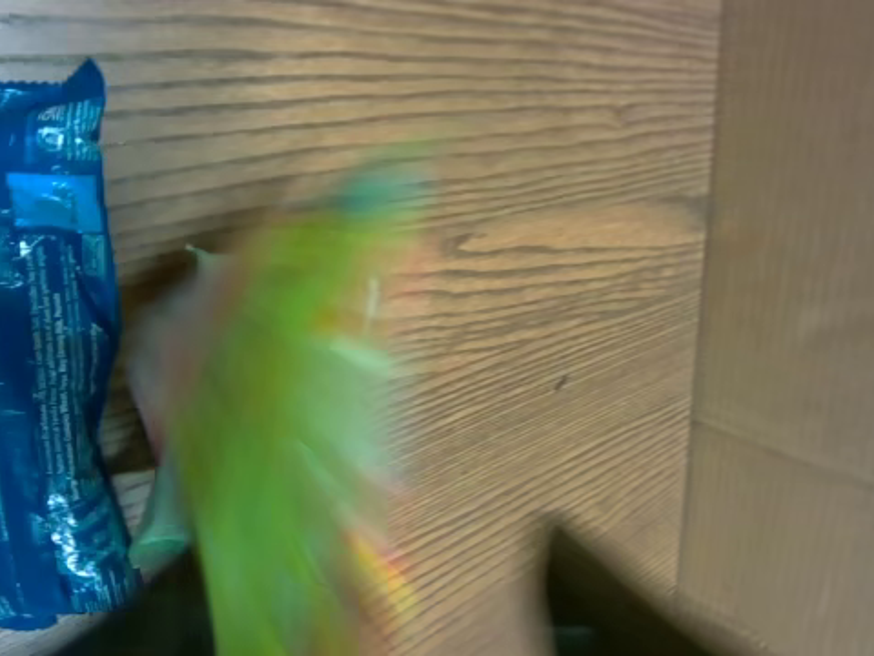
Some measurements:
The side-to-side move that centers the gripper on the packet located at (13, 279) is 11.1 cm left.
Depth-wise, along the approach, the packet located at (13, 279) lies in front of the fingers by 9.3 cm.
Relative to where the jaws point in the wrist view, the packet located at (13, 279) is 1.1 cm up.
